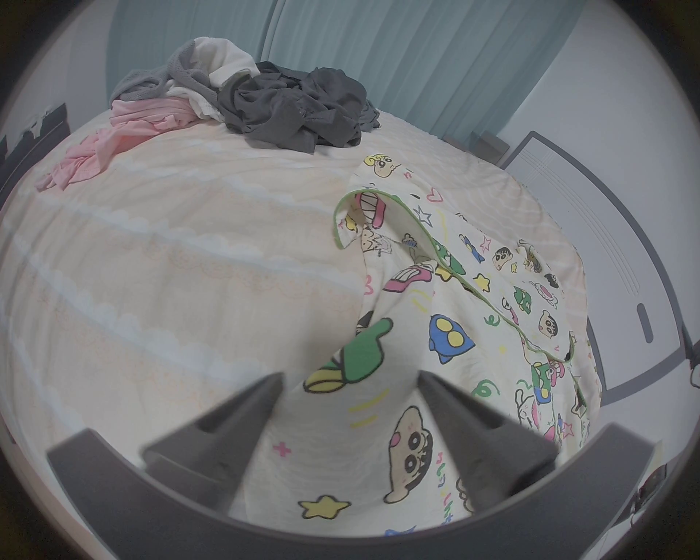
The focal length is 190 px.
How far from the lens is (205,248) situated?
11.5 centimetres

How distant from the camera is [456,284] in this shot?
154 mm

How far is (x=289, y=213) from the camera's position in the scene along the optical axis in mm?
157

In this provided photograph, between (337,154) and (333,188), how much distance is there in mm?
111

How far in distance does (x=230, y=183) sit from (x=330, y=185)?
10.5 centimetres

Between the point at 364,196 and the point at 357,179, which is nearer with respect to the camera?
the point at 364,196

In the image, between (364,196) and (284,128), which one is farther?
(284,128)

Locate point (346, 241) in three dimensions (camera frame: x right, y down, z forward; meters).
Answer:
(-0.002, -0.033, 0.158)

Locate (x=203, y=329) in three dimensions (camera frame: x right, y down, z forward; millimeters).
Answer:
(-84, 28, 90)

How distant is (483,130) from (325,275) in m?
1.859

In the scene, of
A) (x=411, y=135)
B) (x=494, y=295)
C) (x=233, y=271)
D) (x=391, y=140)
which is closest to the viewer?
(x=233, y=271)

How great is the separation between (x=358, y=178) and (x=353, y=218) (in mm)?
61

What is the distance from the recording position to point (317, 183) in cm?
19.4

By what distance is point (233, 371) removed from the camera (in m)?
0.086

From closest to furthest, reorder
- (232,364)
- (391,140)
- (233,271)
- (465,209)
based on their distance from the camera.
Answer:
(232,364) → (233,271) → (465,209) → (391,140)

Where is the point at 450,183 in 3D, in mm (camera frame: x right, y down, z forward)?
(230, -219, 369)

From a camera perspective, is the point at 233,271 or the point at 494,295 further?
the point at 494,295

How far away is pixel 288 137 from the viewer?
0.204 m

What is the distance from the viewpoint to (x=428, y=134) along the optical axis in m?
0.829

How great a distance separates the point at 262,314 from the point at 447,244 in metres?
0.187

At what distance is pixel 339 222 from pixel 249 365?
0.389 ft

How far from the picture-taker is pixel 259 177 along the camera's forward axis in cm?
17.0

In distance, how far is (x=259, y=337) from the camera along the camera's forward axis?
0.101 metres
